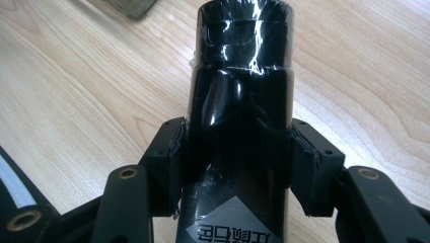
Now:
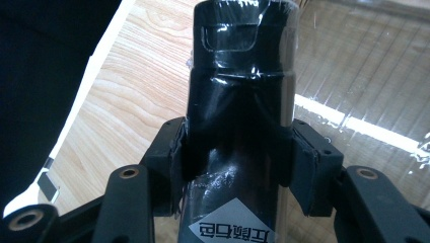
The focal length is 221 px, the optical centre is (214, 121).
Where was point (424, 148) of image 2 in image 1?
out of view
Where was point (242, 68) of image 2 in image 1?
moved
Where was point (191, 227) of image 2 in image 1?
moved
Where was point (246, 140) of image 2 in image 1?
moved
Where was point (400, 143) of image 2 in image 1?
out of view
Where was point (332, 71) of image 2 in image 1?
out of view
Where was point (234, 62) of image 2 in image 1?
moved
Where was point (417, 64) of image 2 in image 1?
out of view
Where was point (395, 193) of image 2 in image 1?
on the gripper
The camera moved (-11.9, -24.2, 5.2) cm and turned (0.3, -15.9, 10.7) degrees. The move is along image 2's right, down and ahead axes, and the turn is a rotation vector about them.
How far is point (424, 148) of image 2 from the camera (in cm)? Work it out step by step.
In image 1: out of view, so can't triangulate
Depth by eye ≈ 15.9 cm
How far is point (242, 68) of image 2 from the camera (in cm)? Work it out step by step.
In image 1: it moved, so can't triangulate
Depth by eye ≈ 7.5 cm
